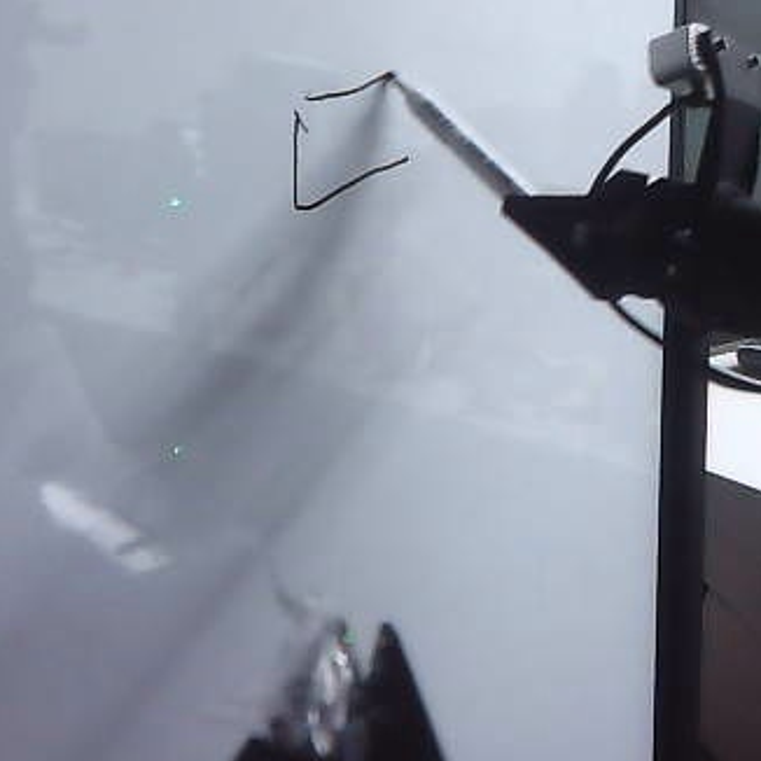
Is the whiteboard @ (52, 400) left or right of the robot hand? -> Left
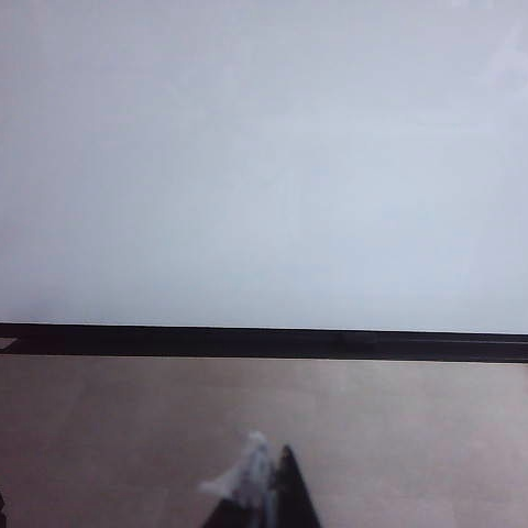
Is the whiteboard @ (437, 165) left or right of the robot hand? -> Right
